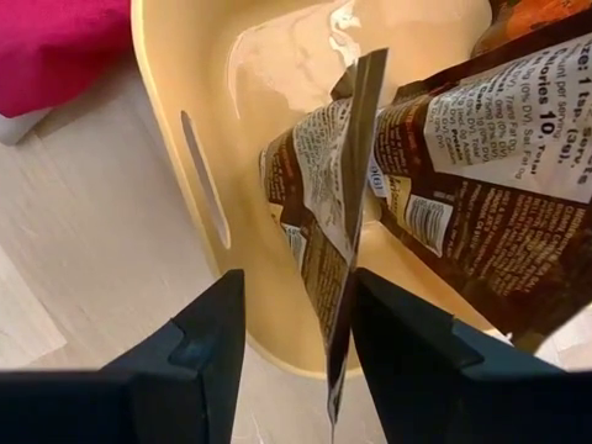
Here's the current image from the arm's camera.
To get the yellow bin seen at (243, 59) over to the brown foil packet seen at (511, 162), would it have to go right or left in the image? right
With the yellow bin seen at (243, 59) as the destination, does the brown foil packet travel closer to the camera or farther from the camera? farther
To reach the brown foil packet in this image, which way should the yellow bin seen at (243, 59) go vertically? down
